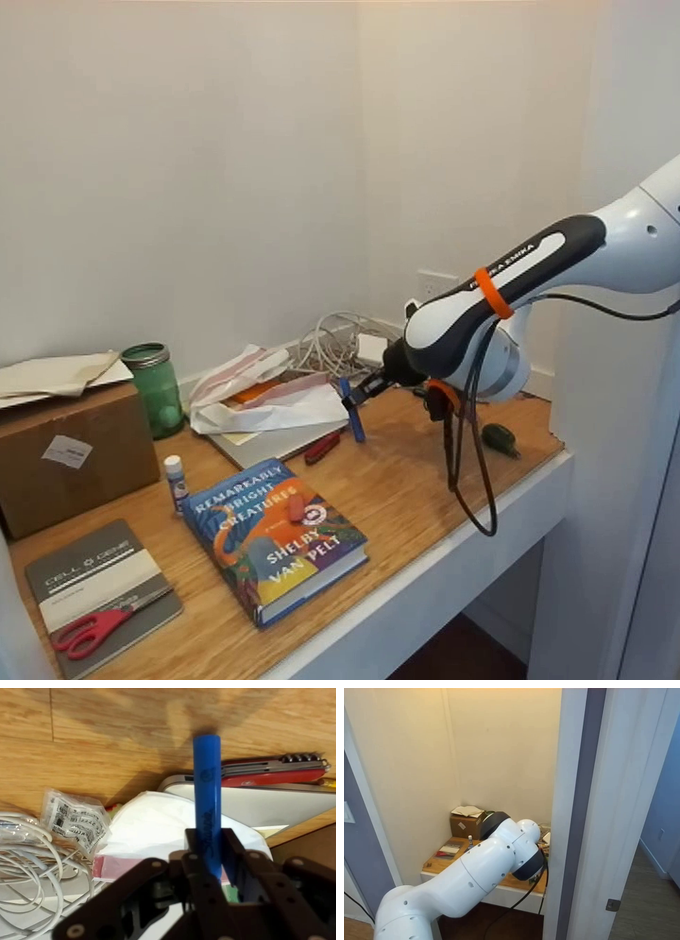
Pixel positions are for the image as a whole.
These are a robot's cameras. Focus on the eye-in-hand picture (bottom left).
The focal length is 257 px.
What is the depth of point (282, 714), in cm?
15.8
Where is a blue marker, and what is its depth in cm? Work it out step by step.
Location: (207, 789)
Opposite edges: (195, 809), (221, 808)
Size in pixels = √((221 − 195)² + (809 − 808)²) = 26 px
Actual size ≈ 1.6 cm
Distance = focal length × actual size / size in pixels = 257 × 1.6 / 26 = 15.8 cm
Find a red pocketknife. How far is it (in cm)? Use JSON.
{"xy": [275, 778], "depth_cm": 20.1}
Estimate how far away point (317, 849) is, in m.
0.424
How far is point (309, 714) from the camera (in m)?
0.160
